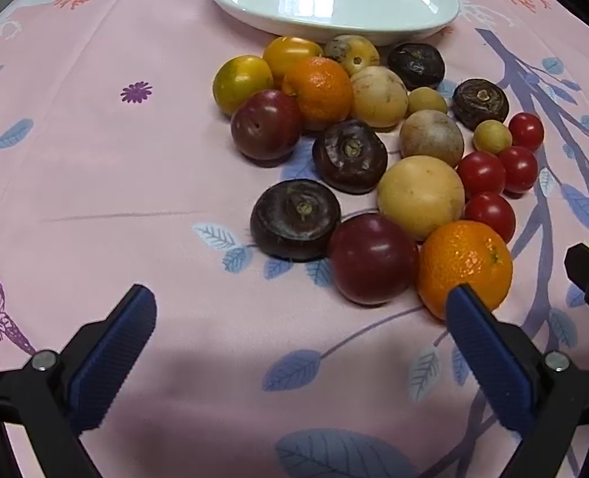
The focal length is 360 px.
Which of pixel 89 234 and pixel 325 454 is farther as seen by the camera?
pixel 89 234

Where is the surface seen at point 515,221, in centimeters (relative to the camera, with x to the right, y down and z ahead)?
(11.7, -0.6, 16.2)

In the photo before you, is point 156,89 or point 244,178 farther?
point 156,89

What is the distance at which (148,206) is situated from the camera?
0.182 meters

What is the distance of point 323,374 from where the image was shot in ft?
0.478

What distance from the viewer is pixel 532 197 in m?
0.195

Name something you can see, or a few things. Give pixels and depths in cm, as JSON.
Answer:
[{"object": "matt pink printed cloth", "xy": [81, 177], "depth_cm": 18.8}]

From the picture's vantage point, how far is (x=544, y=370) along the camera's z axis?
0.064m

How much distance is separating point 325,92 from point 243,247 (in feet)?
0.319

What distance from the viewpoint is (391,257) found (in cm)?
14.0

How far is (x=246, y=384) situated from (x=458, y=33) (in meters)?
0.359

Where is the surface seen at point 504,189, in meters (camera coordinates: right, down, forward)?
(0.135, -0.027, 0.197)

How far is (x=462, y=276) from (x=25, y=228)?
0.234m

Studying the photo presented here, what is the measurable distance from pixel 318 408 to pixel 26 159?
0.240m

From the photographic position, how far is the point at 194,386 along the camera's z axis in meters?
0.140

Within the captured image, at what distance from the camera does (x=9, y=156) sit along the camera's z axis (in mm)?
193

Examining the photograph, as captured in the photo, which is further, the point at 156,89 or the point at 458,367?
the point at 156,89

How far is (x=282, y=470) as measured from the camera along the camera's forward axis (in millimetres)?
123
